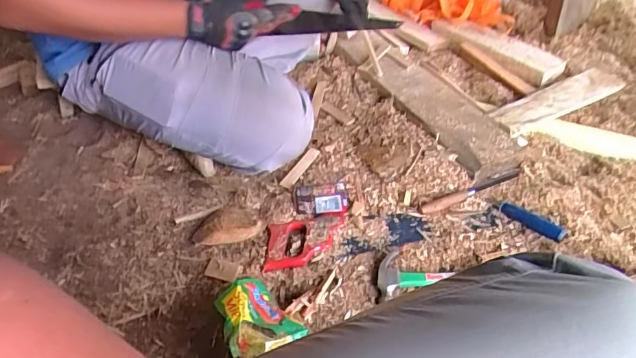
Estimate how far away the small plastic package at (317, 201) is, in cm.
88.0
